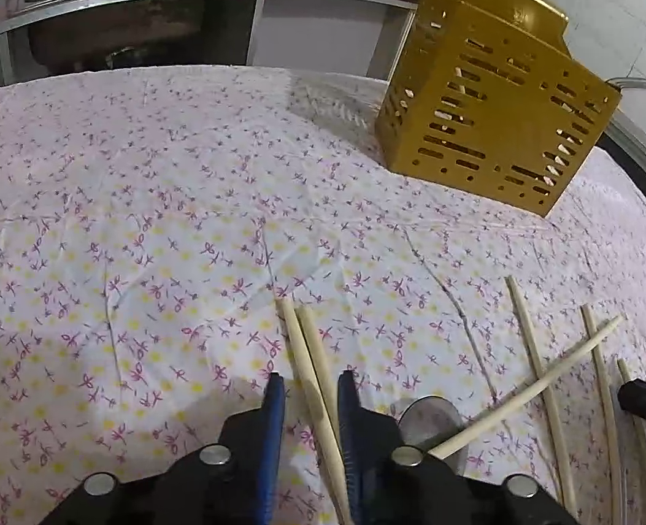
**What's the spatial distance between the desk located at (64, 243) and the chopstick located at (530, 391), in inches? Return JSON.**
{"value_in": 9.4}

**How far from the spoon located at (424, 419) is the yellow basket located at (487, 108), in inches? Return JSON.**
{"value_in": 7.7}

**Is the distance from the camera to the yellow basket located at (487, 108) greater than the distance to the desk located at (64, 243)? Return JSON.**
{"value": true}

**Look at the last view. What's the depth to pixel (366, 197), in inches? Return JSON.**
{"value_in": 9.1}

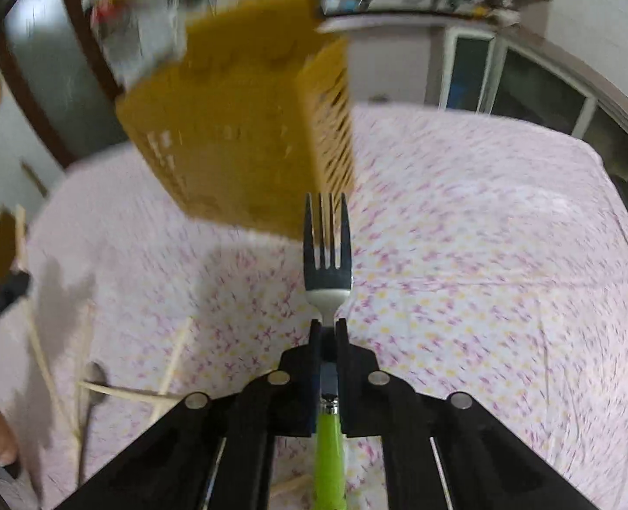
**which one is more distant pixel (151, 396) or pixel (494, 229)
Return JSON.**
{"value": "pixel (494, 229)"}

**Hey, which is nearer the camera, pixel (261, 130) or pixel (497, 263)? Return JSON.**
{"value": "pixel (261, 130)"}

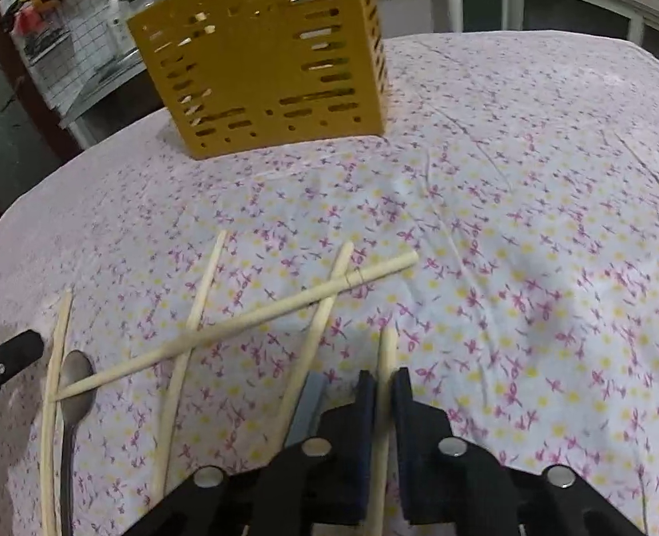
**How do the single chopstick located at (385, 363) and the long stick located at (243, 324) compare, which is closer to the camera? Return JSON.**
{"value": "single chopstick"}

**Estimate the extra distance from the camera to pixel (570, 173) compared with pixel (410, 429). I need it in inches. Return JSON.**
{"value_in": 3.2}

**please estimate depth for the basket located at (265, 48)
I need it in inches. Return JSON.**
{"value_in": 7.1}

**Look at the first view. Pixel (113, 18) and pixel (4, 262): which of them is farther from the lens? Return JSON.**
{"value": "pixel (113, 18)"}

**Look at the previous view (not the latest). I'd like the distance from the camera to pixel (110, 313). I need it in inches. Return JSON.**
{"value_in": 7.4}

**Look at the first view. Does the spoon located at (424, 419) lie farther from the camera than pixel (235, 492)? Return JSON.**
{"value": true}

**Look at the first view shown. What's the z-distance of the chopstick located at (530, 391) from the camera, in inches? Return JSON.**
{"value_in": 6.1}

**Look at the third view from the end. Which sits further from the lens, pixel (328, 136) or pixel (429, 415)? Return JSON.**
{"value": "pixel (328, 136)"}

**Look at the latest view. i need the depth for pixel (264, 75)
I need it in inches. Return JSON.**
{"value_in": 7.7}

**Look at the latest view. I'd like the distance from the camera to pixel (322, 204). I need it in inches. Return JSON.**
{"value_in": 7.4}

